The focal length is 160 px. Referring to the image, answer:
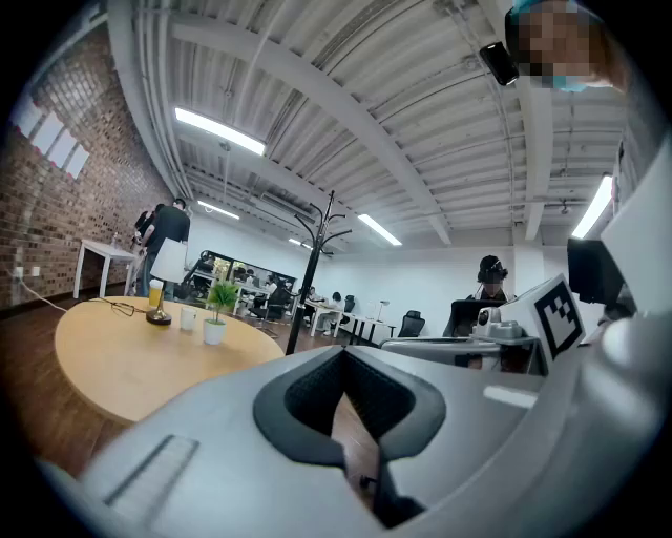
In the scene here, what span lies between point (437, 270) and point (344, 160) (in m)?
3.068

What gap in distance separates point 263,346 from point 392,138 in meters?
2.421

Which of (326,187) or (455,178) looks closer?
(455,178)

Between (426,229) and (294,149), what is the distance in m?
3.332

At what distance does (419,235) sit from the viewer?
395.4 centimetres

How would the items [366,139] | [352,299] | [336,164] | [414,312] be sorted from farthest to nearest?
1. [352,299]
2. [414,312]
3. [336,164]
4. [366,139]

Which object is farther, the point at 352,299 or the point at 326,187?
the point at 352,299

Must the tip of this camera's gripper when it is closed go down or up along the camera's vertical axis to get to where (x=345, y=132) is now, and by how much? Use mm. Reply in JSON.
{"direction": "up", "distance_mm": 1743}

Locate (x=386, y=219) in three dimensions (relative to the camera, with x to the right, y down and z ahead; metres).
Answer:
(1.067, -1.095, 3.580)

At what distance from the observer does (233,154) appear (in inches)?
78.46

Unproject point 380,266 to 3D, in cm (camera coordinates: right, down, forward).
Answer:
(116.7, 1.8, 465.3)

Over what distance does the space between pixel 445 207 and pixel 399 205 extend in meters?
0.885

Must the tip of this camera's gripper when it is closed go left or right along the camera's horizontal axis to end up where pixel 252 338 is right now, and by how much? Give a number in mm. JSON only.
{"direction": "left", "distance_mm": 516}

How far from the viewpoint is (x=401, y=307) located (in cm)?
383.7

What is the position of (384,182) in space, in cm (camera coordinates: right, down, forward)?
(72.8, -140.2, 245.0)

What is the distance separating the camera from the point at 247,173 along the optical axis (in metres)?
2.874

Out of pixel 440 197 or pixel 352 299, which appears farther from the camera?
pixel 352 299

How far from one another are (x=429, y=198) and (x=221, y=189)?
4449 mm

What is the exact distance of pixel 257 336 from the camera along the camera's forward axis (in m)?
0.845

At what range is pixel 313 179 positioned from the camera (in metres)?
2.774

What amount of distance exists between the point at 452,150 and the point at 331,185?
2085 mm

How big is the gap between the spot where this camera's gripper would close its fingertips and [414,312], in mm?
3705

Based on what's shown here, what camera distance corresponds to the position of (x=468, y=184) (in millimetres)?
1843

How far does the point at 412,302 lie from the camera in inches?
144.87

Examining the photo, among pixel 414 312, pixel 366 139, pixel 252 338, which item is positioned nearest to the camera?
pixel 252 338

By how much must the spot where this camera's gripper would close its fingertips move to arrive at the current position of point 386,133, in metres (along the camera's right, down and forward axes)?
(0.543, -1.653, 1.458)

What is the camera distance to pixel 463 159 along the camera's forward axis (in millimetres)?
1505
